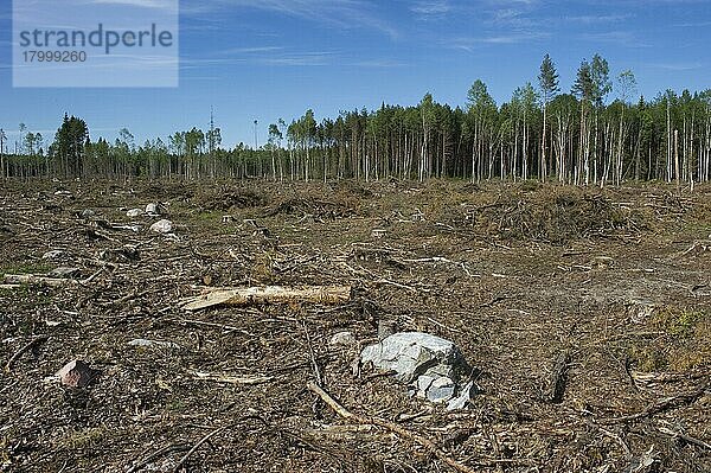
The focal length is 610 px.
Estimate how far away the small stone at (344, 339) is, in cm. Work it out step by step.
Edge pixels: (328, 340), (356, 340)
Actual span ~ 29.6 cm
Span in the image = 356 - 328 = 28 px
Depth = focal length * actual span / span in the image = 610 * 29.6 / 28 = 644.9 cm
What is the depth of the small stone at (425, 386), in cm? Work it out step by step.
Edge pixels: (429, 375), (419, 396)
Actual span ~ 19.8 cm
Span in the image = sqrt((429 - 419)**2 + (396 - 375)**2) = 23 px
Depth = focal length * actual span / span in the image = 610 * 19.8 / 23 = 525.1 cm
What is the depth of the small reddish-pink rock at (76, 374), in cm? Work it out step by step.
Edge pixels: (55, 374), (97, 374)
Actual span ~ 36.4 cm
Span in the image = 97 - 55 = 42 px
Depth = focal length * actual span / span in the image = 610 * 36.4 / 42 = 528.7 cm
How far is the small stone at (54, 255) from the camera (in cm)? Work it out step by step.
Edge pixels: (42, 256), (63, 252)
Actual span ~ 38.6 cm
Span in the image = sqrt((63 - 42)**2 + (256 - 252)**2) = 21 px
Depth = focal length * actual span / span in the image = 610 * 38.6 / 21 = 1121.2 cm
